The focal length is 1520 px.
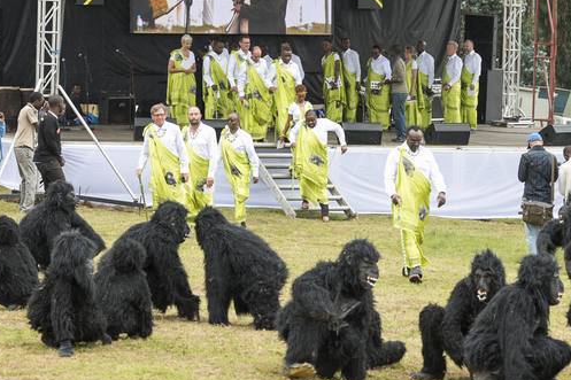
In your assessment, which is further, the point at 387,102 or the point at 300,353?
the point at 387,102

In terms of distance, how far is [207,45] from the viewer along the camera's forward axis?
1167 inches

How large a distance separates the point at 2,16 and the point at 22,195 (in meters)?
8.18

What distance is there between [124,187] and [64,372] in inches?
474

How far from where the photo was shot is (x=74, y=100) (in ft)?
93.9

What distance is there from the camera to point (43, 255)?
14497 millimetres

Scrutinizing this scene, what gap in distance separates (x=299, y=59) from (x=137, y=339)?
1604 cm

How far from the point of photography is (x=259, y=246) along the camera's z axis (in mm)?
12969

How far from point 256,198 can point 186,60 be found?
4.29 metres

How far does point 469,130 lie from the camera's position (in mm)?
26172

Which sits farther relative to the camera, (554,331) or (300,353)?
(554,331)

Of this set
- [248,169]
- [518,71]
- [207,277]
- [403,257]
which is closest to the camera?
[207,277]

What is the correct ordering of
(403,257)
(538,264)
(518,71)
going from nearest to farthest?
(538,264) → (403,257) → (518,71)

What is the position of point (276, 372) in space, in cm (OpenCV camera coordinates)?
(-7, 137, 1140)

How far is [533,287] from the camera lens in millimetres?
10402

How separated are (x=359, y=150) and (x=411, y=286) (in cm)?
767

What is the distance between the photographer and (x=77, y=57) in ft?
96.4

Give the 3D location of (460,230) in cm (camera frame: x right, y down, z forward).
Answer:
(262, 60, 2274)

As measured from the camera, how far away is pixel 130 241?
12.3 m

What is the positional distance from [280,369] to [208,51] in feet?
56.9

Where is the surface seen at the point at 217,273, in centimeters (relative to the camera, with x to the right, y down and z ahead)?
(-58, 72, 1303)

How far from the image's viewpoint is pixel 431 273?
58.3 feet
